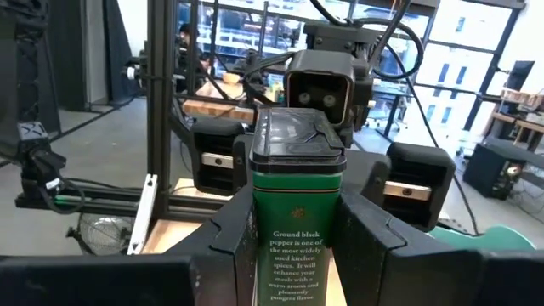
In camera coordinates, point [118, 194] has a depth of 619 mm.
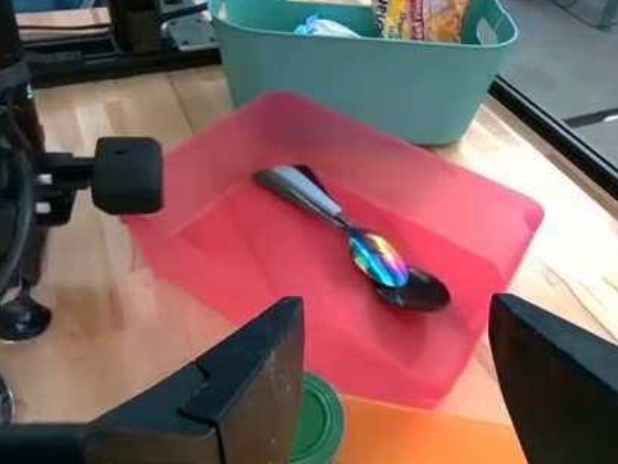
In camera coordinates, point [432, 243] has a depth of 410 mm.
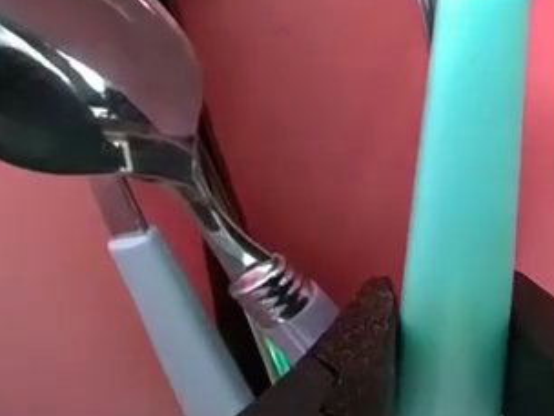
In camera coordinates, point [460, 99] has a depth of 72 mm.
